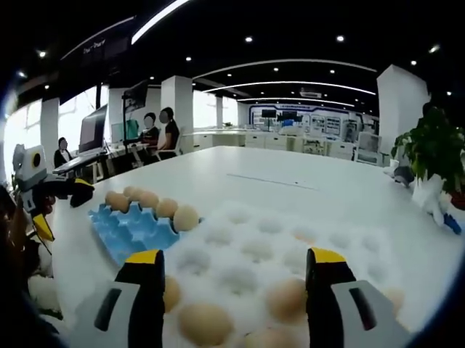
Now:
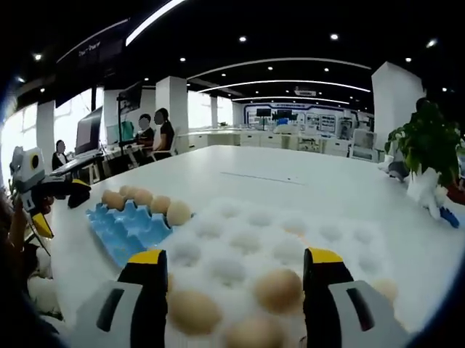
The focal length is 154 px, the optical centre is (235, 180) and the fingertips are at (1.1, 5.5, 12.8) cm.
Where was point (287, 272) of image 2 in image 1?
[297, 281]
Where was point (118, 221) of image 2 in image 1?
[122, 224]
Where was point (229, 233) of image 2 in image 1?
[240, 240]
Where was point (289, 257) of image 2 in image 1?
[299, 265]
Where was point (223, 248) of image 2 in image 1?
[234, 256]
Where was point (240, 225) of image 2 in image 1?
[250, 231]
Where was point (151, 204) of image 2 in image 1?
[157, 207]
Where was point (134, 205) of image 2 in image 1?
[139, 207]
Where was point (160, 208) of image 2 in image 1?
[167, 212]
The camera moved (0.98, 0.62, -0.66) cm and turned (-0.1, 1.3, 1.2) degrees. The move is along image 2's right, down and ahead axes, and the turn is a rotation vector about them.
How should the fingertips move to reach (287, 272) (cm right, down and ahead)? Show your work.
In image 1: (297, 281)
Lens distortion: too large to triangulate
Depth by eye ≈ 11.1 cm
Right of the camera ≈ 4.5 cm
Down from the camera ≈ 8.1 cm
Offset = (right, down, depth) - fingertips = (4.5, 8.1, 11.1) - (1.1, 5.5, 12.8) = (3.4, 2.6, -1.7) cm
Between the fingers? no
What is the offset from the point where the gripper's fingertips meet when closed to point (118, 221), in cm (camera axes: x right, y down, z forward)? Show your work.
In image 1: (122, 224)
Lens distortion: too large to triangulate
Depth by eye ≈ 18.6 cm
Right of the camera ≈ -18.7 cm
Down from the camera ≈ 6.6 cm
Offset = (right, down, depth) - fingertips = (-18.7, 6.6, 18.6) - (1.1, 5.5, 12.8) = (-19.8, 1.1, 5.8) cm
Between the fingers? no
